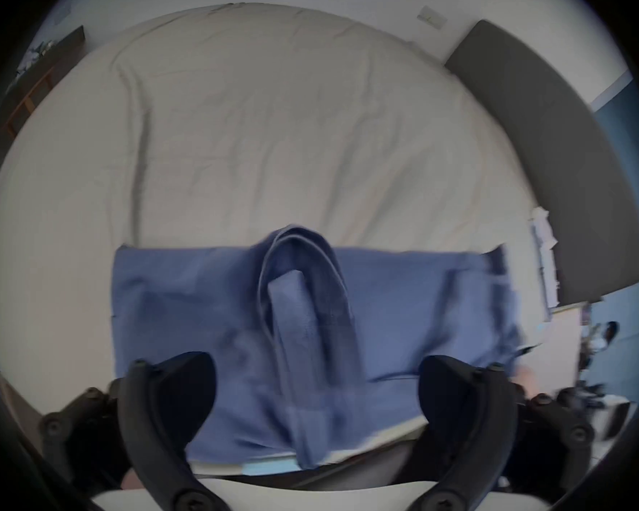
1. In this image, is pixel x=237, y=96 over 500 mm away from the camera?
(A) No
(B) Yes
A
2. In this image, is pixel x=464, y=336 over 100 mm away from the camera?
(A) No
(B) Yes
B
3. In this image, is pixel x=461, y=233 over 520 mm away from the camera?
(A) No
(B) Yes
A
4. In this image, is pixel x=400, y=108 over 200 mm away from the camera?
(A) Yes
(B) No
A
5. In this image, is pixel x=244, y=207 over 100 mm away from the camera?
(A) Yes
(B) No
A
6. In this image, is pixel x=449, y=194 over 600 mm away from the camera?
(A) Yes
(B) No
B
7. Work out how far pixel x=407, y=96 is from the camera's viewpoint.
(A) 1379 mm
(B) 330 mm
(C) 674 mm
B
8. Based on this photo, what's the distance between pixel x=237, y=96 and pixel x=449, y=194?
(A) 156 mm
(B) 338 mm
B
